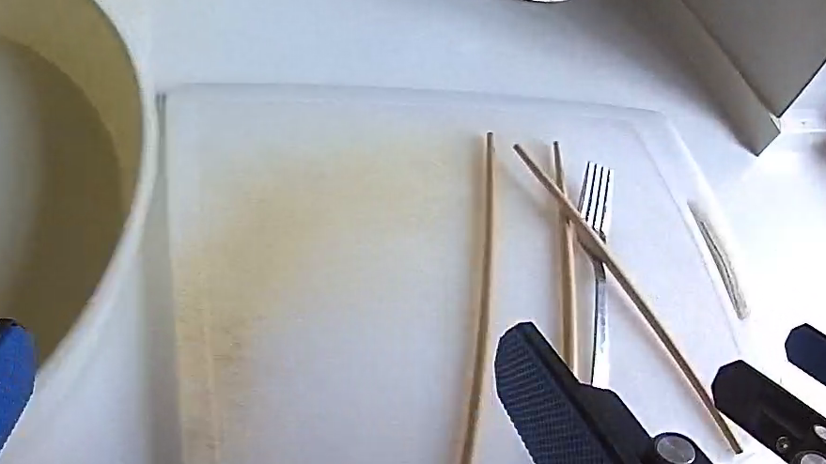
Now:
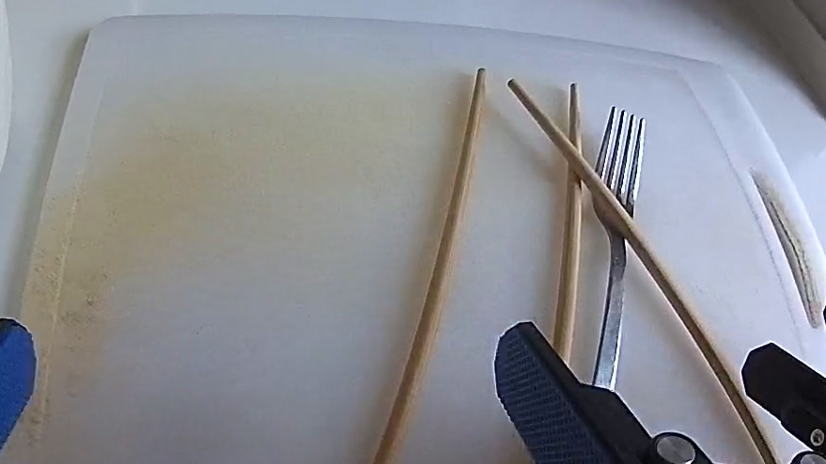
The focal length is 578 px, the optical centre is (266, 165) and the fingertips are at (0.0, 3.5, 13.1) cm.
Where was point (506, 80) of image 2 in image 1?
[511, 143]
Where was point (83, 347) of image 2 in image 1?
[238, 381]
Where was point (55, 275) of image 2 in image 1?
[201, 324]
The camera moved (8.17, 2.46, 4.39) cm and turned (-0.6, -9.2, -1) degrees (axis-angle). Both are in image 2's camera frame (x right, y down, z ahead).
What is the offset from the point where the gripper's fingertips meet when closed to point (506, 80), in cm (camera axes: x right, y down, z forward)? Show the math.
In image 1: (511, 143)
Lens distortion: noticeable, but triangulation still works here
Without the rotation = (511, 143) rotated by (0.6, 9.2, 1) degrees = (630, 140)
Shift in x = 630 - 506 = 124 px
Pixels from centre = 630 - 266 = 364 px
Depth = (focal length × move right - pixels from centre × move ahead) / shift = (578 × 8.17 - 364 × 4.39) / 124 = (4722.26 - 1597.96) / 124 = 3124.3 / 124 = 25.2 cm
Right of the camera ≈ 11.3 cm
Down from the camera ≈ -4.0 cm
Offset = (right, down, depth) - fingertips = (11.3, -4.0, 25.2) - (0.0, 3.5, 13.1) = (11.3, -7.5, 12.1) cm
If I closed now, would that point be between the fingertips? no
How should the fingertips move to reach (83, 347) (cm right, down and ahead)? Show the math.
In image 1: (238, 381)
Lens distortion: noticeable, but triangulation still works here
Without the rotation = (238, 381) rotated by (0.6, 9.2, 1) degrees = (327, 375)
Shift in x = 327 - 83 = 244 px
Pixels from centre = 327 - 266 = 61 px
Depth = (focal length × move right - pixels from centre × move ahead) / shift = (578 × 8.17 - 61 × 4.39) / 244 = (4722.26 - 267.79) / 244 = 4454.47 / 244 = 18.3 cm
Right of the camera ≈ -6.2 cm
Down from the camera ≈ 6.2 cm
Offset = (right, down, depth) - fingertips = (-6.2, 6.2, 18.3) - (0.0, 3.5, 13.1) = (-6.2, 2.7, 5.2) cm
If I closed now, would that point be between the fingertips? no
